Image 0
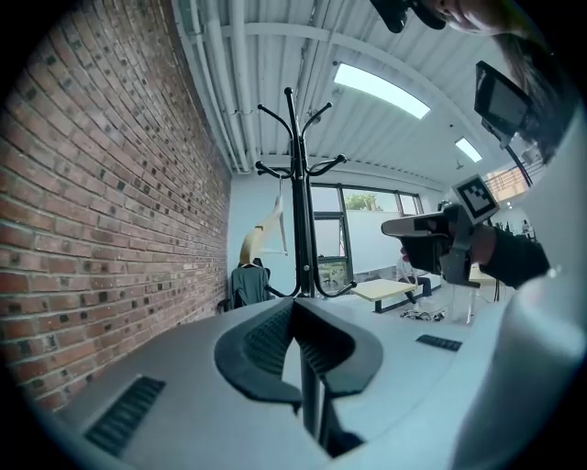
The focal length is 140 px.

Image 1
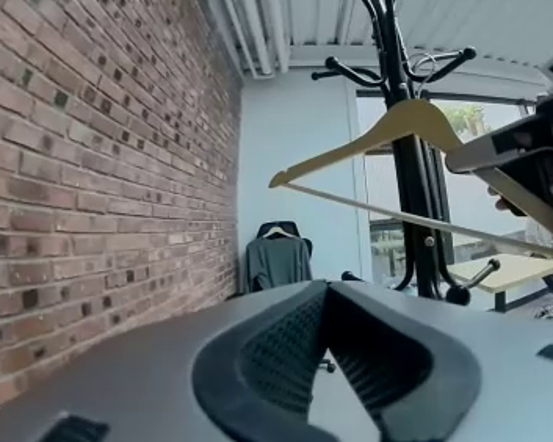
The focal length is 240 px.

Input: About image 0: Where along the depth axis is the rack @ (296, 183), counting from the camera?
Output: 0.38 meters
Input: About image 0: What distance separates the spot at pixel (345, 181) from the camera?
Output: 2.59 meters
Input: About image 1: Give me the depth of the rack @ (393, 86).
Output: 0.31 meters
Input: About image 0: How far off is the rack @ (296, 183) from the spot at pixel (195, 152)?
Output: 1.21 meters
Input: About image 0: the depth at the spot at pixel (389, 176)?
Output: 2.68 meters
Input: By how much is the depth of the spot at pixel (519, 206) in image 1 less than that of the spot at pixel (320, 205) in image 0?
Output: 2.35 meters
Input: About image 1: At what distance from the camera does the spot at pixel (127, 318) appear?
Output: 0.78 meters
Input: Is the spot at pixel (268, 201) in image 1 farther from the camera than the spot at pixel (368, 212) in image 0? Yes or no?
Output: no
